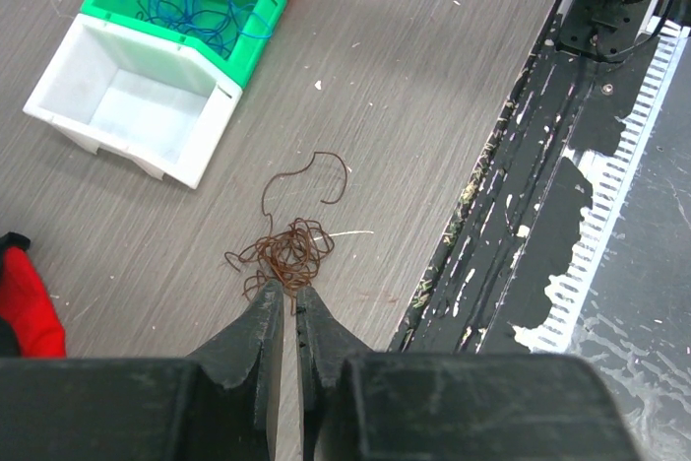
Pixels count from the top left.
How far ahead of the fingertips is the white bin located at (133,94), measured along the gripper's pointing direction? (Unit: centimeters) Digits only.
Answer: 36.9
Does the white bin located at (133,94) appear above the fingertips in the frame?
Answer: yes
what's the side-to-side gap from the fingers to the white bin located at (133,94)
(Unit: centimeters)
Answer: left by 18.7
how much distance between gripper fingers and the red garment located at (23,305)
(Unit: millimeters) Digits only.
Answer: 413
